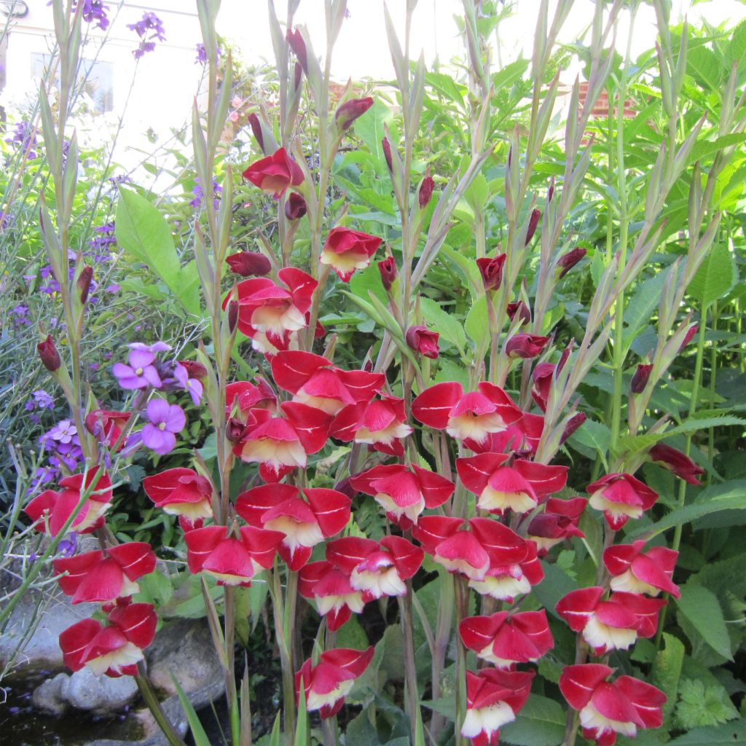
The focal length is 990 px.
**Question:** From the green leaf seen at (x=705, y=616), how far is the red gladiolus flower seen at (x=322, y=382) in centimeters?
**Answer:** About 31.0 centimetres apart.

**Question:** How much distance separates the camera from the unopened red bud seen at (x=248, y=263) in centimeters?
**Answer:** The camera is 52.2 centimetres from the unopened red bud seen at (x=248, y=263).

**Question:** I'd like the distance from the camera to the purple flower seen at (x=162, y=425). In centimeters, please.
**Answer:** Around 56.2 centimetres.

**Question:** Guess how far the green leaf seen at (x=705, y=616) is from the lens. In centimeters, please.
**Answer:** Maybe 62.8 centimetres.

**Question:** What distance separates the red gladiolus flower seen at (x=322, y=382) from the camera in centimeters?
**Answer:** That's 49.1 centimetres.

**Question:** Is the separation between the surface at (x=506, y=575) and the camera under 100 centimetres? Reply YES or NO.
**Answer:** YES

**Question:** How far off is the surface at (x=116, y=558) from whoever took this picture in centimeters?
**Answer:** Around 51.9 centimetres.

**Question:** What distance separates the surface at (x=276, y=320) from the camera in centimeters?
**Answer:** Roughly 50.4 centimetres.

